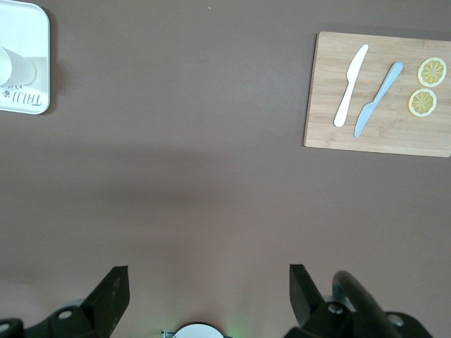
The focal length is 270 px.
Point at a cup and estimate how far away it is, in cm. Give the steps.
Position in the image: (17, 70)
Edges: (17, 54), (17, 84)
Span in pixels = 84 − 54 = 30 px
True span ≈ 5.8 cm
Distance = focal length × true span ÷ span in pixels = 270 × 5.8 ÷ 30 = 52.2 cm
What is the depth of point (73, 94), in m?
0.59
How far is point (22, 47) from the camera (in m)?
0.57
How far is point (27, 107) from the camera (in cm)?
59.4
